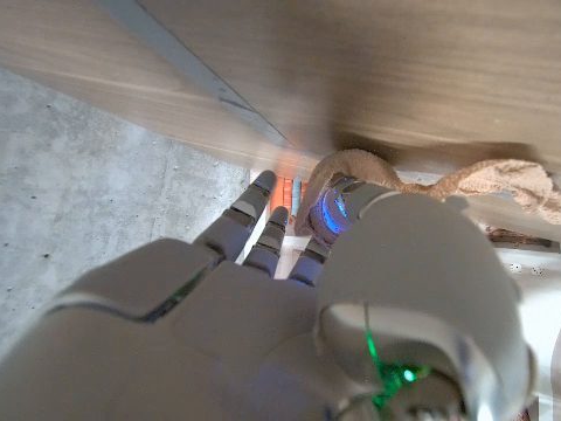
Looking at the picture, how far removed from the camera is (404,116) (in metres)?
0.10

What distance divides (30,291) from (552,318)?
66.9 centimetres

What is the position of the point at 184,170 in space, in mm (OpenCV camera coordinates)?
(-149, -59, 447)

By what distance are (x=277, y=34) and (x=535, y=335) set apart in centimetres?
53.7

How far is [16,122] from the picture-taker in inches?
10.48

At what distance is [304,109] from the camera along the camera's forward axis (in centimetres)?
13.0

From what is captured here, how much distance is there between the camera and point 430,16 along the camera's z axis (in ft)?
0.18

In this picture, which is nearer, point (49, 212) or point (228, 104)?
point (228, 104)

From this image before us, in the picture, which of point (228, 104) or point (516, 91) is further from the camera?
point (228, 104)

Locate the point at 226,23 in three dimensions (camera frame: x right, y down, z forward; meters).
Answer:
(-0.016, -0.052, 0.084)

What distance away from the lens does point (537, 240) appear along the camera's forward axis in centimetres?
34.9

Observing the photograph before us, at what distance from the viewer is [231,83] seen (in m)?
0.13

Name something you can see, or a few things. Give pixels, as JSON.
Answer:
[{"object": "wrap", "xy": [507, 185]}]

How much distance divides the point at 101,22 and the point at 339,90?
0.301ft

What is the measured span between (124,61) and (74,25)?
0.078 feet

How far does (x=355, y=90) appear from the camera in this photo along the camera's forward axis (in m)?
0.10

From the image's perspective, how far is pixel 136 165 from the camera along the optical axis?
0.37 metres

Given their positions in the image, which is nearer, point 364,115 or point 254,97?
point 364,115
